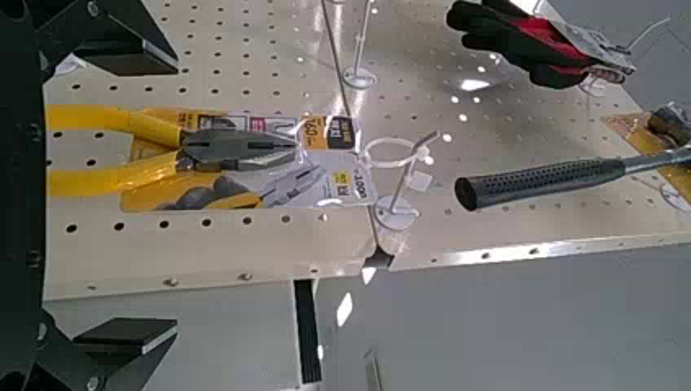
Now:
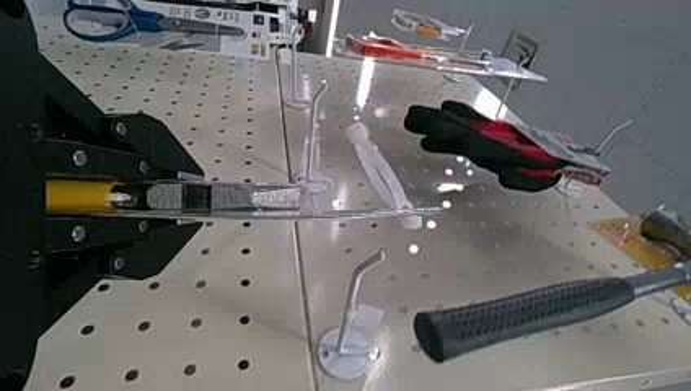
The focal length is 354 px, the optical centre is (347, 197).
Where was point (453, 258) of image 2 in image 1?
[481, 146]
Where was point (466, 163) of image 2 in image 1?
[499, 61]
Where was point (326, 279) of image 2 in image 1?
[377, 160]
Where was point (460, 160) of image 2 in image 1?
[493, 58]
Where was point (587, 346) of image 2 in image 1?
[581, 216]
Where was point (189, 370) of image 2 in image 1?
[285, 219]
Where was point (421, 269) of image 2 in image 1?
[453, 154]
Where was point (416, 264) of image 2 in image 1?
[449, 150]
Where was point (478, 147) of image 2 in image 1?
[515, 44]
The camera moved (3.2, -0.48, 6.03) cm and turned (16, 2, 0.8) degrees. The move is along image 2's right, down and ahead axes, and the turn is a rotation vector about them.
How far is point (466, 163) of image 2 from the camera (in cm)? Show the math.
In image 1: (499, 61)
Lens distortion: small
Corrected for the turn = (499, 61) rotated by (-16, -2, -0.8) degrees = (474, 165)
Parallax in x = 474 - 466 = 8 px, too small to triangulate
Estimated depth: about 43.8 cm
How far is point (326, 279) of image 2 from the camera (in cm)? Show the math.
In image 1: (377, 160)
Lens distortion: small
Corrected for the turn = (377, 160) rotated by (-16, -2, -0.8) degrees = (365, 259)
Parallax in x = 365 - 326 = 39 px
Pixels from centre = 365 - 347 = 18 px
Depth = (focal length * move right - pixels from centre * move ahead) / parallax = (354 * 3.2 - 18 * 6.03) / 39 = (1132.8 - 108.54) / 39 = 1024.26 / 39 = 26.3 cm
